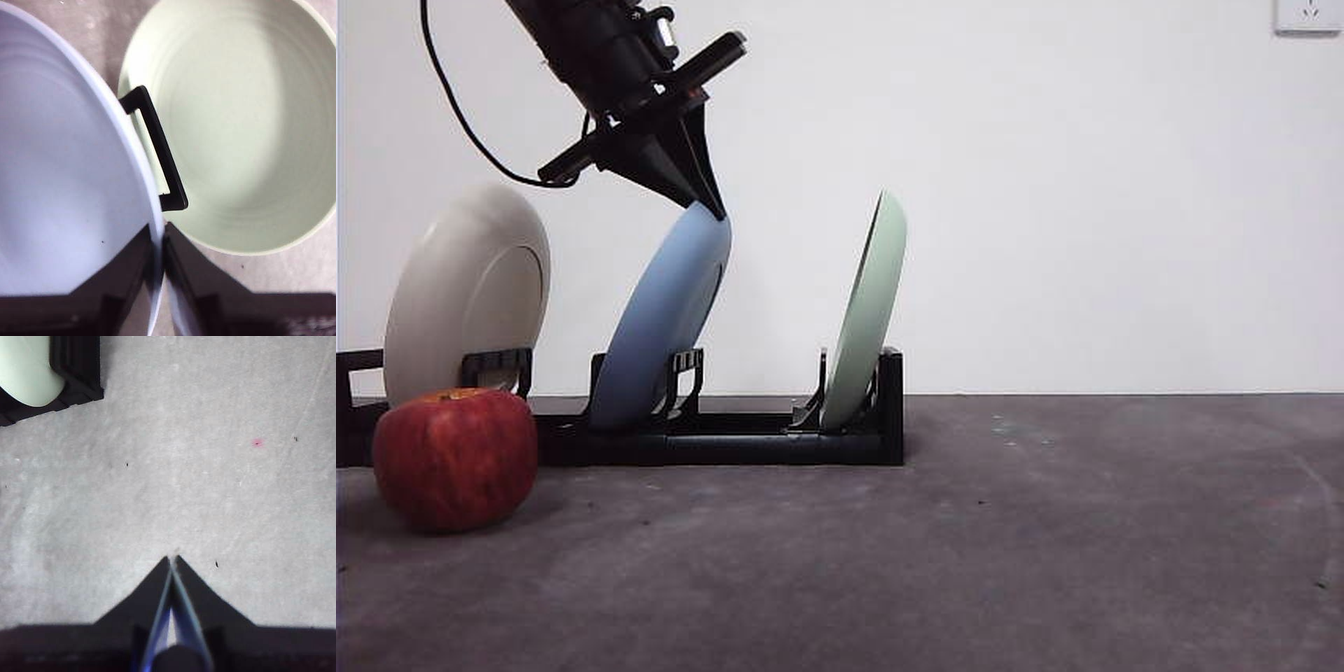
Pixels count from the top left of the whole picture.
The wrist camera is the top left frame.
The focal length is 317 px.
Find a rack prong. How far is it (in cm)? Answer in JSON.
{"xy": [158, 150], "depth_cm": 26.3}
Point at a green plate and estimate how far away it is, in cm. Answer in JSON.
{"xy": [252, 119], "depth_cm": 23.9}
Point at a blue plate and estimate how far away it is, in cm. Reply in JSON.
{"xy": [35, 168], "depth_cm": 17.3}
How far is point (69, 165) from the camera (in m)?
0.162
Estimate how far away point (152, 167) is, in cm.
30.1
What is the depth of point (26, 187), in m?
0.180
